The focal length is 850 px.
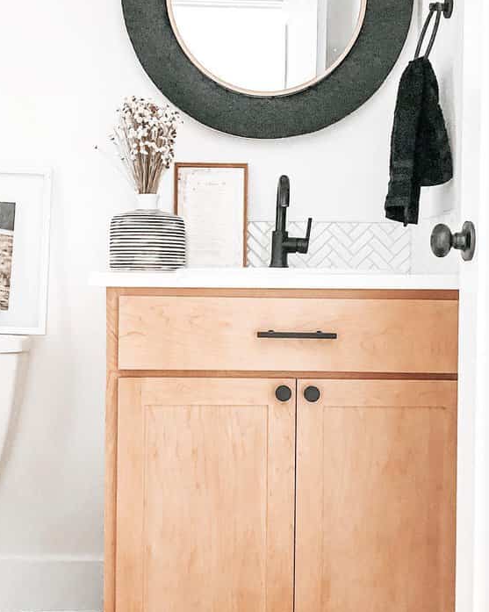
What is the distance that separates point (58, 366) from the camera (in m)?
2.29

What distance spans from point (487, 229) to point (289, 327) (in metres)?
0.51

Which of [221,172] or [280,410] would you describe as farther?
[221,172]

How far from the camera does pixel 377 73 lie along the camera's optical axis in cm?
229

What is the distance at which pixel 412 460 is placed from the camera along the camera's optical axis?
1747mm

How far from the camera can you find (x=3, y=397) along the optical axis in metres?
2.06

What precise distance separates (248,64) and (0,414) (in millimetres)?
1111

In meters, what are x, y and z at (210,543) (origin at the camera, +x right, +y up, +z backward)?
(-0.07, -0.48, -1.72)

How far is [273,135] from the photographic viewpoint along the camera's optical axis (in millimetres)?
2286

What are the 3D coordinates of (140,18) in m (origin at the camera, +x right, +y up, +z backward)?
(-0.27, 0.75, -2.25)

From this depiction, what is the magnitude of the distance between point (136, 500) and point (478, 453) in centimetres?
70

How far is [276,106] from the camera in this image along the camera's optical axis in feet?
7.49

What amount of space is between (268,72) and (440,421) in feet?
3.48

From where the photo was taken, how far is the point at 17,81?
2.26m

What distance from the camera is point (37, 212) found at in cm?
227

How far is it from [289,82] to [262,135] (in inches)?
6.1

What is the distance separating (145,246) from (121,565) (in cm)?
67

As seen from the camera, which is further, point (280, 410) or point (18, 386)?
point (18, 386)

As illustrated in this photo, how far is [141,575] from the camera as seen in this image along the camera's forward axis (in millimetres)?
1708

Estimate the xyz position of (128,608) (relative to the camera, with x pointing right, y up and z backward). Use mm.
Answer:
(-233, -610, -1703)

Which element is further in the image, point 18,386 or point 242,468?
point 18,386
